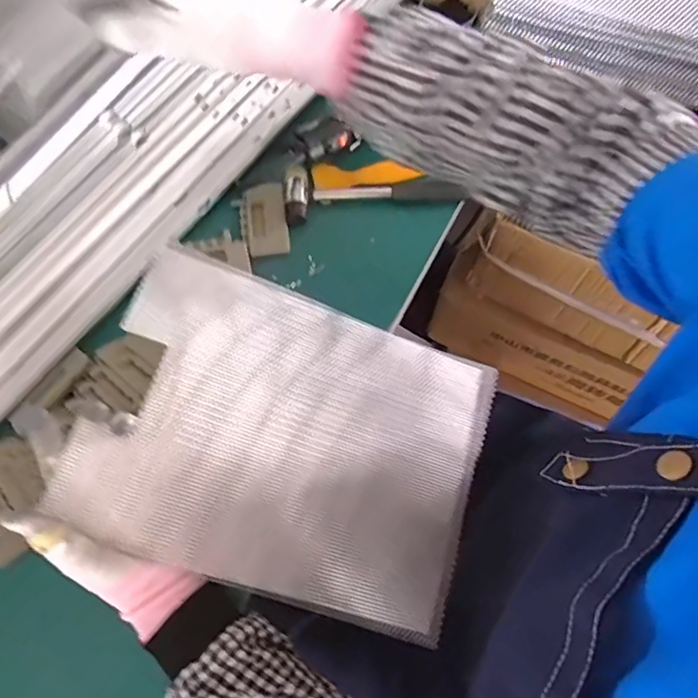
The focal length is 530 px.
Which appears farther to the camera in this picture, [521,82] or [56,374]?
[56,374]

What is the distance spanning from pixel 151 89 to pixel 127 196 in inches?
4.33

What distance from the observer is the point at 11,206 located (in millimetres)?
489

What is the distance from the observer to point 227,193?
1.859 feet

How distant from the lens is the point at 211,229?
0.558m

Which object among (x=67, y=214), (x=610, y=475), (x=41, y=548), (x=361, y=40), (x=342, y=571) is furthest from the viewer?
(x=67, y=214)

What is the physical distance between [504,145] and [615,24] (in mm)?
321

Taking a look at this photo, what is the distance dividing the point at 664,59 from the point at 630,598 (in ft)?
1.878

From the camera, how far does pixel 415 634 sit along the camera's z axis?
44.2 cm

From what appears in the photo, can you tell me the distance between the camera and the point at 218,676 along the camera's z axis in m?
0.376

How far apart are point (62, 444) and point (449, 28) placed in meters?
0.414

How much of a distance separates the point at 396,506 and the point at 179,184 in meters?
0.393

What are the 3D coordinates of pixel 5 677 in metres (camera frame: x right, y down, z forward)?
(-0.302, 0.289, 0.464)

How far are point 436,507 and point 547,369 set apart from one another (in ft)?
1.608

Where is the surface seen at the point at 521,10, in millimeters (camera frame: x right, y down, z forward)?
(187, -367, 572)

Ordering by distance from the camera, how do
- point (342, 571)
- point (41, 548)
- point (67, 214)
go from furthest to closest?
point (67, 214) → point (342, 571) → point (41, 548)

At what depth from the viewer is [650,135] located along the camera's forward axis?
0.318m

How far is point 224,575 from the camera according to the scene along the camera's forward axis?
1.397 feet

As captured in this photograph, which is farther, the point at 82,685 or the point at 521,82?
the point at 82,685

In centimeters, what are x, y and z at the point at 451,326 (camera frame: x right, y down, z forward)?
(18.2, -4.1, 93.3)

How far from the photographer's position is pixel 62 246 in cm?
51.3

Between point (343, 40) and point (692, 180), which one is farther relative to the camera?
point (343, 40)

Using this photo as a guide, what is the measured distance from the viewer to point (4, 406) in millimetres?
500
